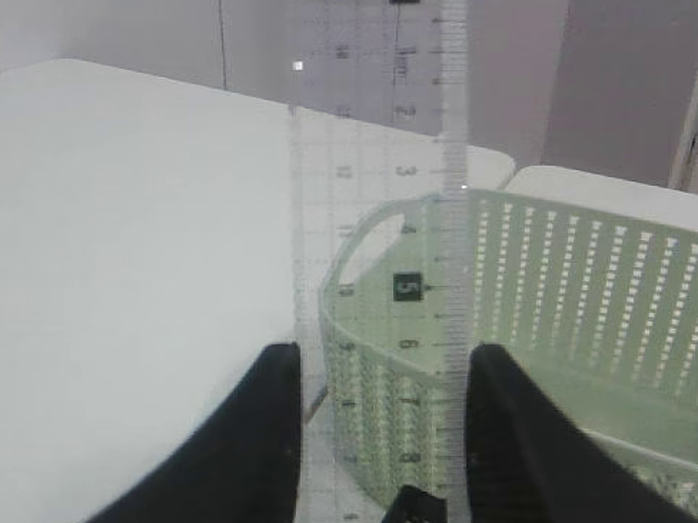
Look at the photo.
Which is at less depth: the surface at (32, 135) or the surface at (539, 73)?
surface at (32, 135)

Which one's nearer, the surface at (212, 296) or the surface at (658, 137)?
surface at (212, 296)

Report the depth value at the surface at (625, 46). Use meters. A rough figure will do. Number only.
1.46

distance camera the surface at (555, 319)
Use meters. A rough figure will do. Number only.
0.40

